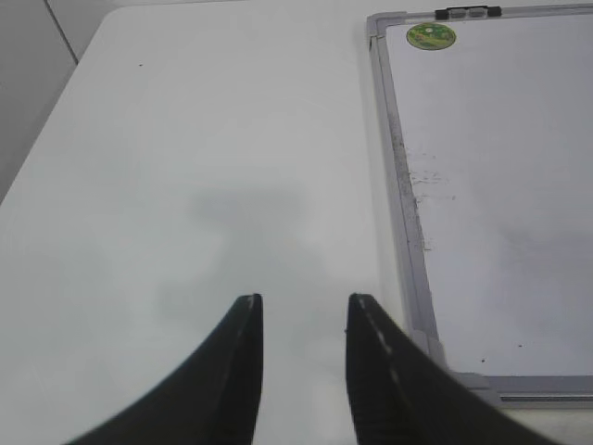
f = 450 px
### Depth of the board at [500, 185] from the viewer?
39.3 cm

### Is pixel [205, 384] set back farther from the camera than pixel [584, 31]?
nope

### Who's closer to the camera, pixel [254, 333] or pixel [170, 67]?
pixel [254, 333]

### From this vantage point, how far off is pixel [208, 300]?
34.4 cm

